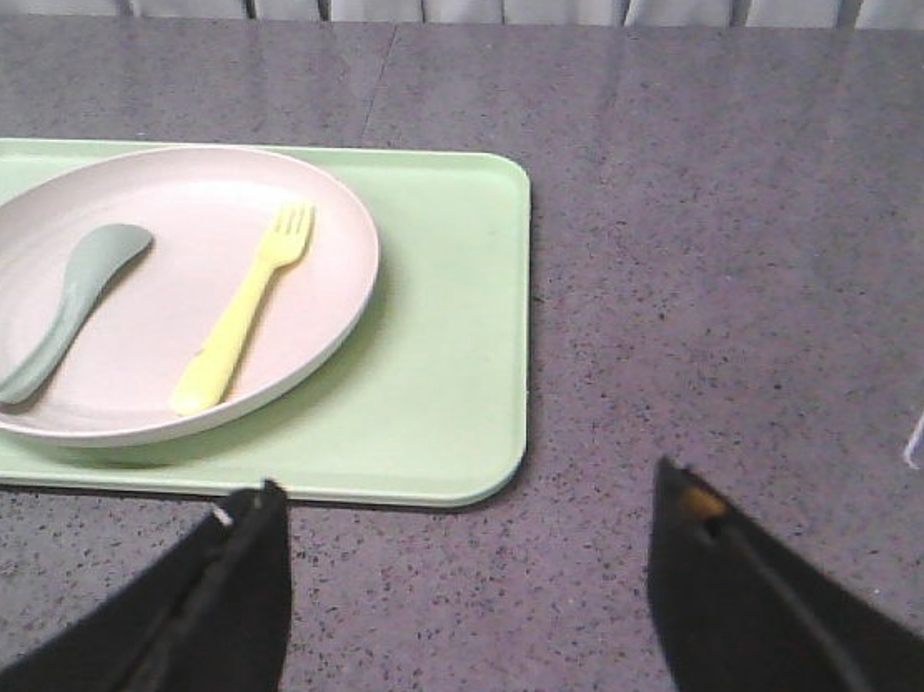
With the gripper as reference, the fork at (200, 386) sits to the left.
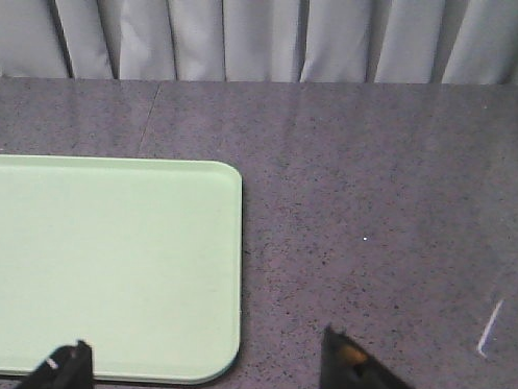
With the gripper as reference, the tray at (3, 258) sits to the left.
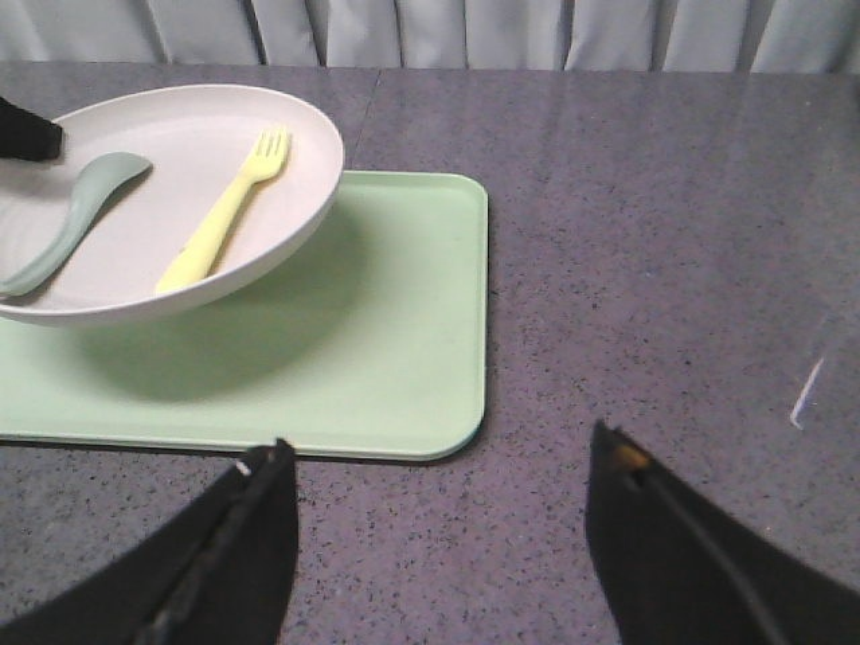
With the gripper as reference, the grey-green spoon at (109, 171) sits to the left.
